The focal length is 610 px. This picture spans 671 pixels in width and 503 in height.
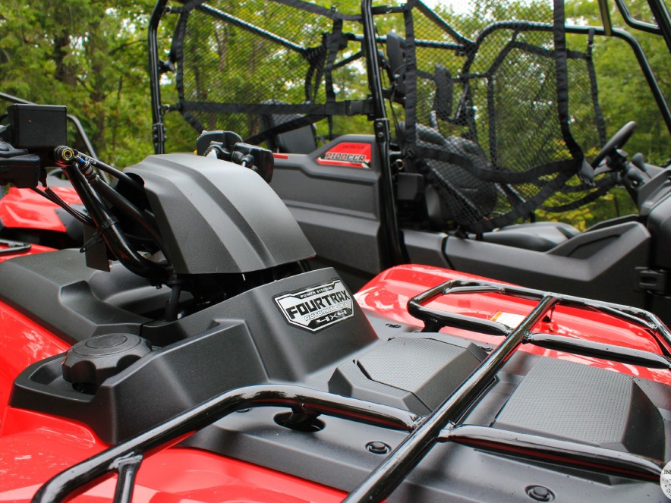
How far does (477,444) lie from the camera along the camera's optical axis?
0.80m

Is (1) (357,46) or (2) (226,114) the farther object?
(1) (357,46)

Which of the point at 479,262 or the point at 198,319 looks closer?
the point at 198,319

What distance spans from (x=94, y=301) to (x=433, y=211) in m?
2.20

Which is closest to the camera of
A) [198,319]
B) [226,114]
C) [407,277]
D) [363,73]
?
[198,319]

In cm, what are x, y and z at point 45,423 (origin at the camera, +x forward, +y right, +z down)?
(104, -50, 30)

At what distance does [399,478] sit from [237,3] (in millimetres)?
3178

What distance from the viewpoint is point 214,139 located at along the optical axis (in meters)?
1.67

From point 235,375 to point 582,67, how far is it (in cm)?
279

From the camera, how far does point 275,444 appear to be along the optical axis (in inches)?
36.4

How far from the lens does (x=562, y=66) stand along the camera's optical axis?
2.67 meters

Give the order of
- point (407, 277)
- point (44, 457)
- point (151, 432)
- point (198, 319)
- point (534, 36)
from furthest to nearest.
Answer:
point (534, 36) → point (407, 277) → point (198, 319) → point (44, 457) → point (151, 432)

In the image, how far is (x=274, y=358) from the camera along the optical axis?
1160mm

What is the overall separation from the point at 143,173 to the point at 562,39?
208 centimetres

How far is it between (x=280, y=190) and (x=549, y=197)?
4.88 ft

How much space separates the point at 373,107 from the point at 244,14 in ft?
3.17

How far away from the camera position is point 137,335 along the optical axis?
1151 mm

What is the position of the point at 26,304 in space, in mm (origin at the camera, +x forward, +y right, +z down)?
(1355, -690, 118)

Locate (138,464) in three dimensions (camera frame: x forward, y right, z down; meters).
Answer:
(0.73, -0.23, 0.25)

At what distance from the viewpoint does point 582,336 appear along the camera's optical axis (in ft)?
5.25

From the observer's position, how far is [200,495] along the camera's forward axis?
83 cm

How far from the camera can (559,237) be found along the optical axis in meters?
3.40

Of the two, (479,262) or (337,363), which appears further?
(479,262)
